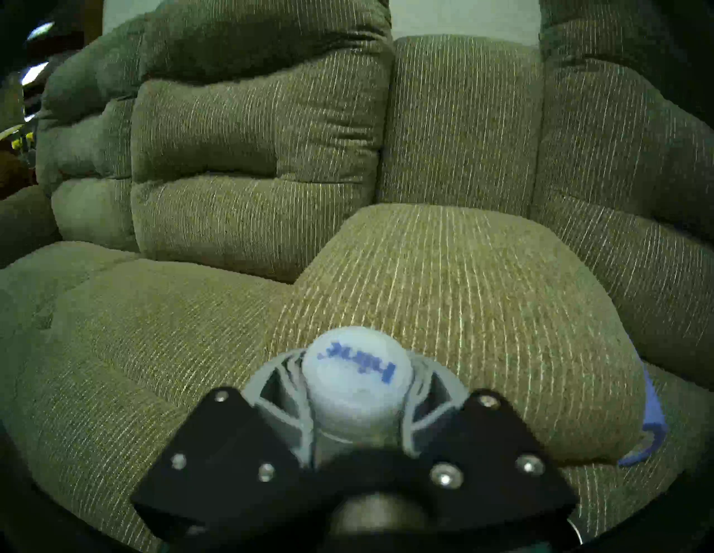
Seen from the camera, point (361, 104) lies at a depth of 431mm.
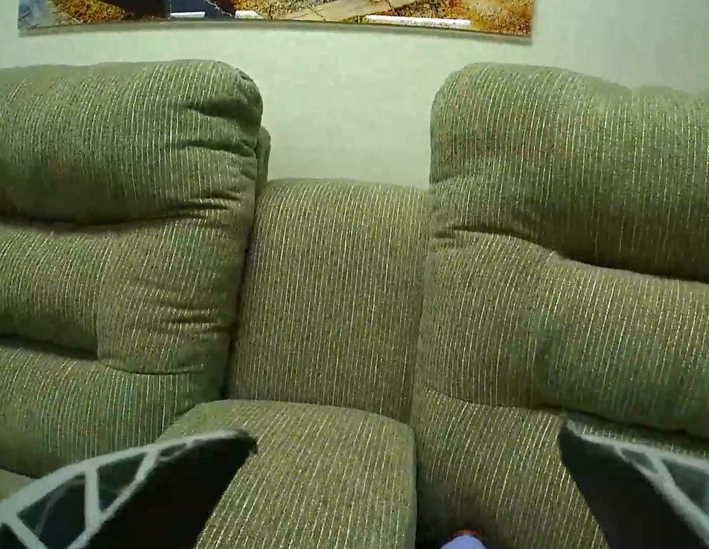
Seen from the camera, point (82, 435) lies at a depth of 675mm.
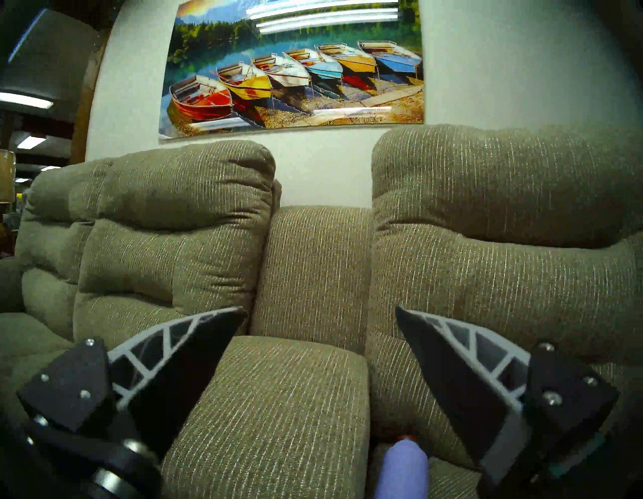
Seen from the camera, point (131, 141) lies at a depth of 1149mm.
